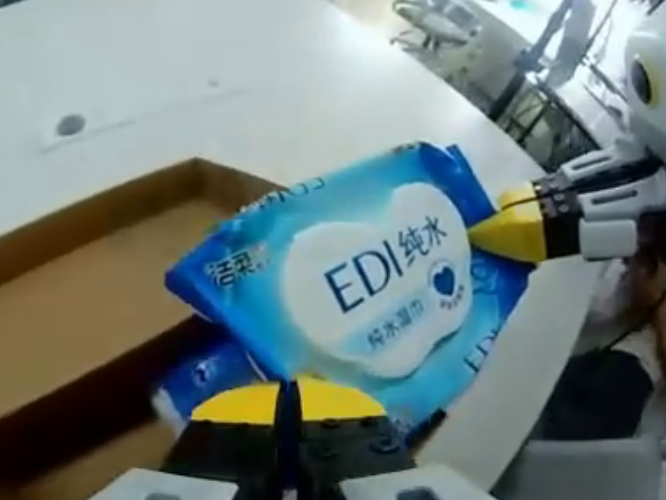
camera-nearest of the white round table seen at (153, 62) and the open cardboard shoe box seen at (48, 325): The open cardboard shoe box
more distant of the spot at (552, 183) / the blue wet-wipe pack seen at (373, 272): The spot at (552, 183)
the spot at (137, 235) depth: 28.8 centimetres
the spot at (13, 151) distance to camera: 30.4 centimetres
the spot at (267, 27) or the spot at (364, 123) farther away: The spot at (267, 27)
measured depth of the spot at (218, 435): 7.8 centimetres
